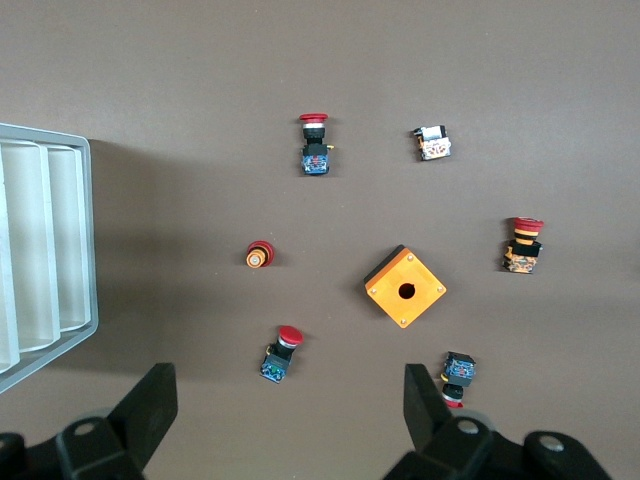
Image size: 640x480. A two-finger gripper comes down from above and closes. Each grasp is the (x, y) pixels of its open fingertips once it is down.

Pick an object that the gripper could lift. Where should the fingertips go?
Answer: [[258, 271], [259, 238]]

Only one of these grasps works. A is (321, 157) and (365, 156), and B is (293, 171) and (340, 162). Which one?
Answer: B

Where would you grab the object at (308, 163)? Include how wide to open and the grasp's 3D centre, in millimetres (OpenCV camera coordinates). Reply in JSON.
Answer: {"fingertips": [[296, 145], [334, 144]], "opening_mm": 52, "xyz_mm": [-11, -134, 524]}

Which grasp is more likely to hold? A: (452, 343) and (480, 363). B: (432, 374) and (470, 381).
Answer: B

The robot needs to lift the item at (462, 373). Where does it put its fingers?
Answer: [[425, 368], [480, 379]]

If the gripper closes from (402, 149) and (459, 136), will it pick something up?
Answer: Yes

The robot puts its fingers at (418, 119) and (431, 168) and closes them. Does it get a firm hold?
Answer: Yes

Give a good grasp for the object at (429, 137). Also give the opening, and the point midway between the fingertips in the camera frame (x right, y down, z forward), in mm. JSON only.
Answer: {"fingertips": [[410, 146], [451, 138]], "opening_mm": 57, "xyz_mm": [145, -137, 521]}

